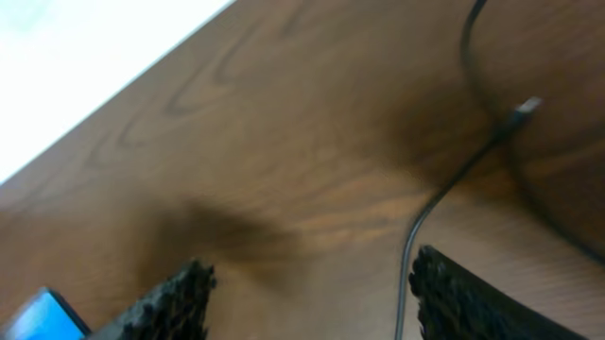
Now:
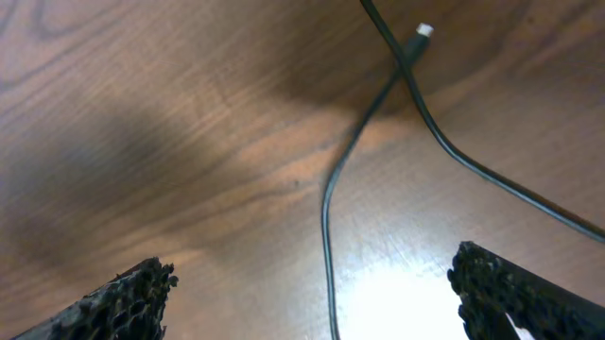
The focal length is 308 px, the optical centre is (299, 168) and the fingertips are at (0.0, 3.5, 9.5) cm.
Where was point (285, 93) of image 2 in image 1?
[391, 143]
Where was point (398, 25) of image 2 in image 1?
[502, 101]
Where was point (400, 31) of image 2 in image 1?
[504, 104]
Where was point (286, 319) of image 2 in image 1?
out of view
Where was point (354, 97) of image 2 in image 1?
[449, 157]
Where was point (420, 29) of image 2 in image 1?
[524, 105]
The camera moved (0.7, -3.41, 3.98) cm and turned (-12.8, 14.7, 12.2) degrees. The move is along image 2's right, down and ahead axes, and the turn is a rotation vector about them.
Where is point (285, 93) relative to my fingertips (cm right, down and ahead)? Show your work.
Same point in image 1: (391, 143)
Lens distortion: small
Without the rotation = (391, 143) rotated by (12.8, -14.7, -12.2) degrees = (297, 63)
Disparity in y = 63 - 93 = -30 px
Pixels from centre = 63 - 168 = -105 px
Depth = (focal length * move down - pixels from centre * move ahead) / disparity = (308 * (-3.41) - (-105) * 3.98) / (-30) = (-1050.28 - (-417.9)) / (-30) = -632.38 / (-30) = 21.1 cm
Right of the camera = (x - centre x) * depth / focal length = (285 - 299) * 21.1 / 308 = -1.0 cm
Down from the camera = (y - centre y) * depth / focal length = (93 - 168) * 21.1 / 308 = -5.1 cm
Offset = (right, down, depth) - fingertips = (-1.0, -5.1, 21.1) - (0.0, 3.5, 9.5) = (-1.0, -8.6, 11.6) cm
Is that point where the fingertips would close? no
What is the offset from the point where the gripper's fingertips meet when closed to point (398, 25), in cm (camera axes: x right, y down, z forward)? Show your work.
Same point in image 1: (502, 101)
Lens distortion: small
Without the rotation = (502, 101) rotated by (12.8, -14.7, -12.2) degrees = (391, 4)
Disparity in y = 4 - 25 = -21 px
Pixels from centre = 4 - 168 = -164 px
Depth = (focal length * move down - pixels from centre * move ahead) / disparity = (308 * (-3.41) - (-164) * 3.98) / (-21) = (-1050.28 - (-652.72)) / (-21) = -397.56 / (-21) = 18.9 cm
Right of the camera = (x - centre x) * depth / focal length = (398 - 299) * 18.9 / 308 = 6.1 cm
Down from the camera = (y - centre y) * depth / focal length = (25 - 168) * 18.9 / 308 = -8.8 cm
Offset = (right, down, depth) - fingertips = (6.1, -8.8, 18.9) - (0.0, 3.5, 9.5) = (6.1, -12.3, 9.4) cm
Is that point where the fingertips would close? no
